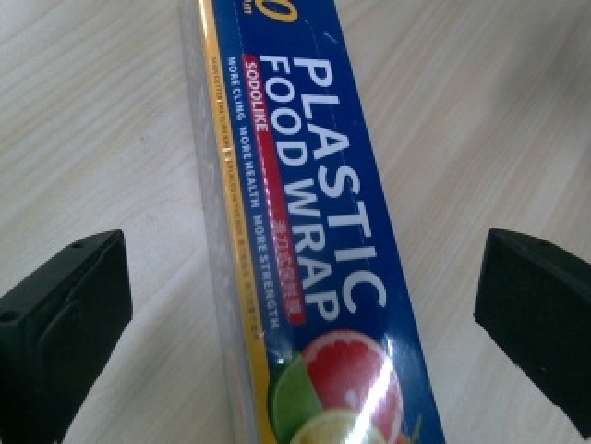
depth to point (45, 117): 16 centimetres.
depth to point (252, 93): 12 centimetres.
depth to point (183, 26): 18 centimetres.
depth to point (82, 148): 16 centimetres.
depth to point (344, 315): 11 centimetres.
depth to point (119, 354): 14 centimetres.
